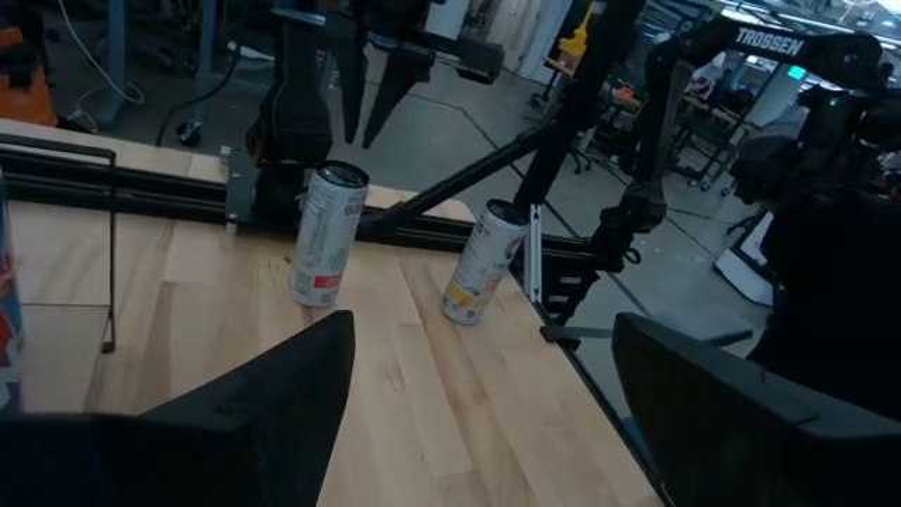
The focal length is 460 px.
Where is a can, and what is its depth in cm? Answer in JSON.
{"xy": [499, 230], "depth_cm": 51.1}
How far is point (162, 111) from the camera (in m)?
2.644
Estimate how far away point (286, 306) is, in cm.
49.9
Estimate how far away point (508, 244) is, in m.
0.523
